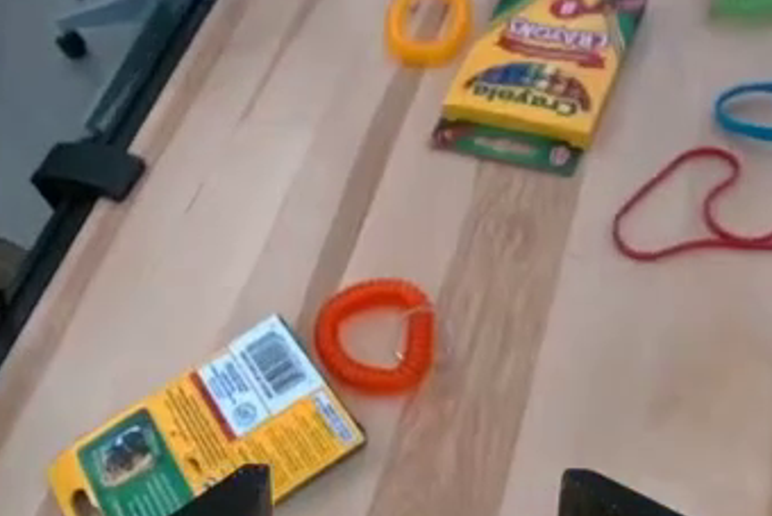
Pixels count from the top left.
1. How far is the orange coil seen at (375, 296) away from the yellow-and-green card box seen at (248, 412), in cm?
Approximately 7.3cm.
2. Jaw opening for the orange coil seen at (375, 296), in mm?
49mm, roughly.
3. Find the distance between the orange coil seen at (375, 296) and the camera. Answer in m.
I'd estimate 0.313m.
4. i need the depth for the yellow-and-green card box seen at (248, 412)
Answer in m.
Estimated at 0.289m.
